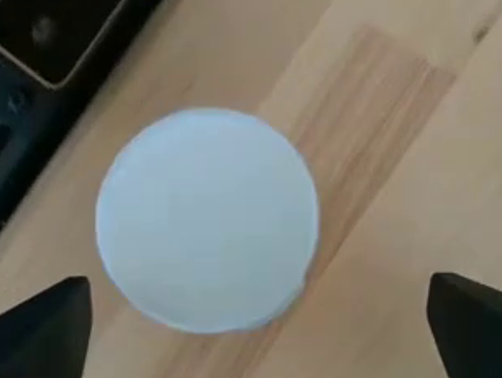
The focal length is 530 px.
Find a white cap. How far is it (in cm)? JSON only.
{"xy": [207, 204], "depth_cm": 10.5}
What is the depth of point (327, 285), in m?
0.162
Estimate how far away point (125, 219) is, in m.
0.106
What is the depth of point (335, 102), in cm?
16.8
